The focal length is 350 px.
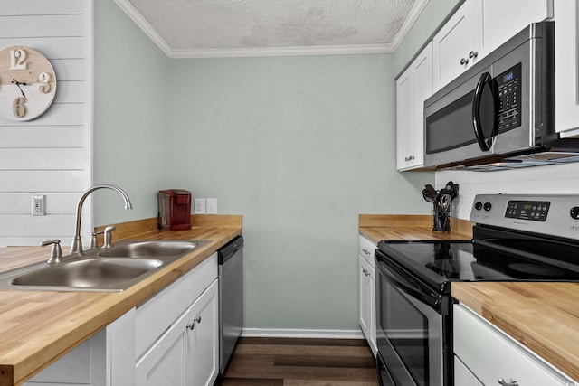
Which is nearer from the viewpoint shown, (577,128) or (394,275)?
(577,128)

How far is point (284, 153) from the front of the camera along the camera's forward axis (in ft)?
9.38

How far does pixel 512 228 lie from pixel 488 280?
22.4 inches

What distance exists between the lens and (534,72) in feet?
3.55

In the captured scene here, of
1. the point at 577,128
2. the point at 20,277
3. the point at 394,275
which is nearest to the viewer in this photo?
the point at 577,128

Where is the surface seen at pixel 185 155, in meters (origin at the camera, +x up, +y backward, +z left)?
(0.31, -2.91, 0.86)

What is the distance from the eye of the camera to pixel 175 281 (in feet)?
4.63

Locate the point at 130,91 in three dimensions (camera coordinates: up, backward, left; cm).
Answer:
(65, -225, 103)

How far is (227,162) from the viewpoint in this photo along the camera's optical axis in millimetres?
2887

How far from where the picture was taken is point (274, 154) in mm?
2863

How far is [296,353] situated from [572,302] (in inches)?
80.3

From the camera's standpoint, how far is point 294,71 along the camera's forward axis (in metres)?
2.86

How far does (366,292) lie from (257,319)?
961 mm

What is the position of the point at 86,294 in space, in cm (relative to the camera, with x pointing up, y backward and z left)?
(-30, -102, 59)

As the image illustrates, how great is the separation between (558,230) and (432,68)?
1176 millimetres

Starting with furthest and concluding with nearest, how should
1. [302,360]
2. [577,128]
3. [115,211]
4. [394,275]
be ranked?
[302,360]
[115,211]
[394,275]
[577,128]

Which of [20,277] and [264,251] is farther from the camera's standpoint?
[264,251]

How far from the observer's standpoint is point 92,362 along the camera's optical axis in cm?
89

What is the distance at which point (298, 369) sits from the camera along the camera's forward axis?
234 cm

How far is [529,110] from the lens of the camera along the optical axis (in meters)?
1.10

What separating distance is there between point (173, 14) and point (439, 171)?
2.25 meters

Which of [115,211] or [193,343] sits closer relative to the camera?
[193,343]

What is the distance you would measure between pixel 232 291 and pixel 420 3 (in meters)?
2.21
